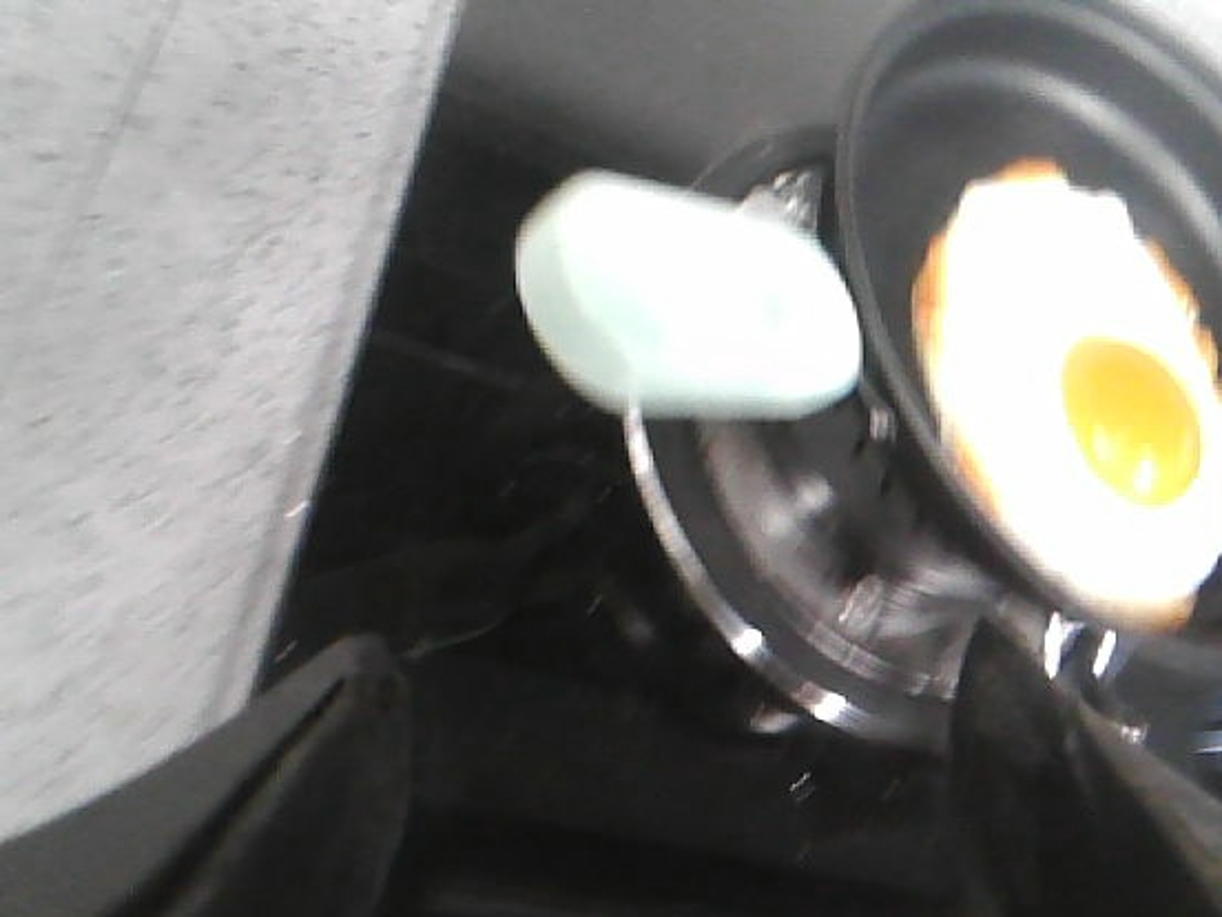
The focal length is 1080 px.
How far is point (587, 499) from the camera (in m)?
0.261
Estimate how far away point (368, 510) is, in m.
0.234
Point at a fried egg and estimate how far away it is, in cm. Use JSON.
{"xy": [1070, 359], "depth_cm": 24.7}
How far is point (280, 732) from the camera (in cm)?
8.6
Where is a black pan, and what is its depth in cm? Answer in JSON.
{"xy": [977, 87], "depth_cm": 27.2}
